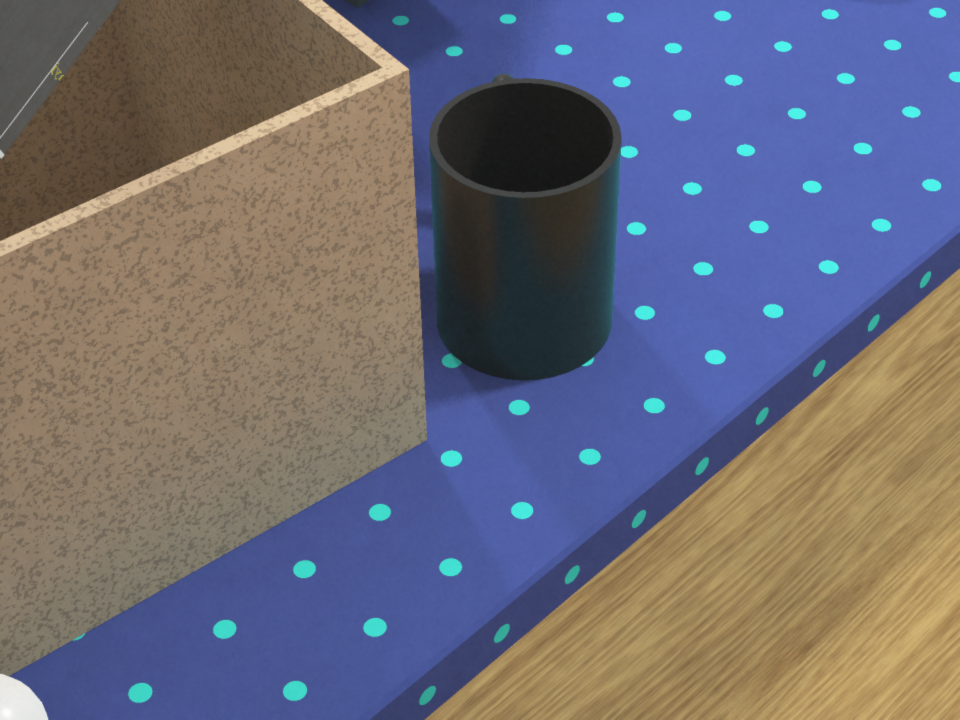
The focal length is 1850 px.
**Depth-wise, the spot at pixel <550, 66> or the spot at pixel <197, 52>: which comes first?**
spot at pixel <197, 52>

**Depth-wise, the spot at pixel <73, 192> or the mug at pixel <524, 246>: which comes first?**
mug at pixel <524, 246>

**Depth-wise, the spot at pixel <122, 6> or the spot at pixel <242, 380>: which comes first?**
spot at pixel <242, 380>

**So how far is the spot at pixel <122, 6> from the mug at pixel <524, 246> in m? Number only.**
0.198

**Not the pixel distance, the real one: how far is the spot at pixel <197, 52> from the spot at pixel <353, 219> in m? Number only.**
0.134

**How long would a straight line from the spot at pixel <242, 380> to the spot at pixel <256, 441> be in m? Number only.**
0.031

